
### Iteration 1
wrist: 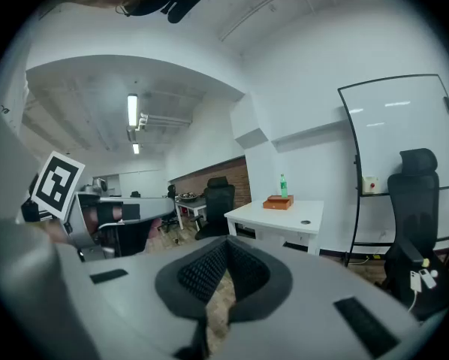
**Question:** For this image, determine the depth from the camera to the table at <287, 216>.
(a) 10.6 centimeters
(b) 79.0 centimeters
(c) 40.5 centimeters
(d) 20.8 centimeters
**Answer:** b

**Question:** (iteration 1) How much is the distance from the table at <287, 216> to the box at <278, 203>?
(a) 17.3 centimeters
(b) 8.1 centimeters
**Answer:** a

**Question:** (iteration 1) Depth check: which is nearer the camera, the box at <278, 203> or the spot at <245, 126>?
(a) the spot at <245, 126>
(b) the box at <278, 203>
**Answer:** b


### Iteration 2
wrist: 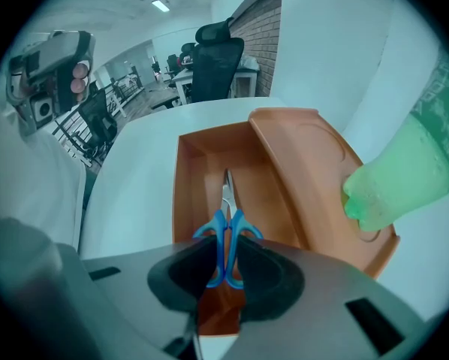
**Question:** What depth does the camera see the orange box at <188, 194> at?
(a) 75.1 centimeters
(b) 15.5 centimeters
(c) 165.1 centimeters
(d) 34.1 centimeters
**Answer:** b

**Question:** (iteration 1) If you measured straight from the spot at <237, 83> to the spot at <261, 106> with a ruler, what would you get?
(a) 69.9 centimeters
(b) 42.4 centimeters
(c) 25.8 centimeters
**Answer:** b

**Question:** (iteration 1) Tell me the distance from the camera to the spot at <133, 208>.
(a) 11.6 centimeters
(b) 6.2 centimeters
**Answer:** a


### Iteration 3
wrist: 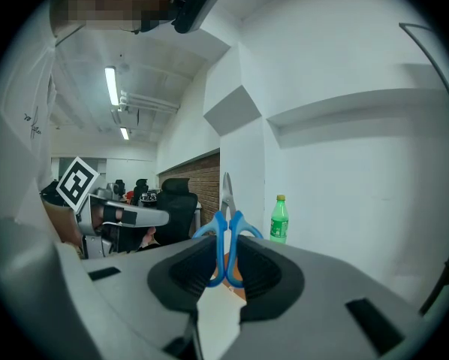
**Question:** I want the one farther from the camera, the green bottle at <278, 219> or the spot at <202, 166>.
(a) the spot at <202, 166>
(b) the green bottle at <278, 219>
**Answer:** a

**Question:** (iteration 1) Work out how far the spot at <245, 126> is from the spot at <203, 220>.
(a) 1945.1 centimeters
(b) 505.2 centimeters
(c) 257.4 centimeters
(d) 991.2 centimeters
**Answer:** c

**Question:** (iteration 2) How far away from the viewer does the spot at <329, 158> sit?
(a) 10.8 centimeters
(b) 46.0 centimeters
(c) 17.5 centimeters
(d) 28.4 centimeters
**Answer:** a

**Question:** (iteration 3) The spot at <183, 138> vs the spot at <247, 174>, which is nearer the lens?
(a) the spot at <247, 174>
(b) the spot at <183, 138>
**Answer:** a

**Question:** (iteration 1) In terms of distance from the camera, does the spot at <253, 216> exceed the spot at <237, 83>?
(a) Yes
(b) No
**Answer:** b

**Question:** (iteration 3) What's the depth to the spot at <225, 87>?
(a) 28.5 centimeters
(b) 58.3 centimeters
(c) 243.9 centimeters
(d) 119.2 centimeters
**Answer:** b

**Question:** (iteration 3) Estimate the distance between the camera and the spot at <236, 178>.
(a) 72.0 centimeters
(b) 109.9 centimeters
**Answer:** a

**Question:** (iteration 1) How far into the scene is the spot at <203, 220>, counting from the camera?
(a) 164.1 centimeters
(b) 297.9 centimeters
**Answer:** b

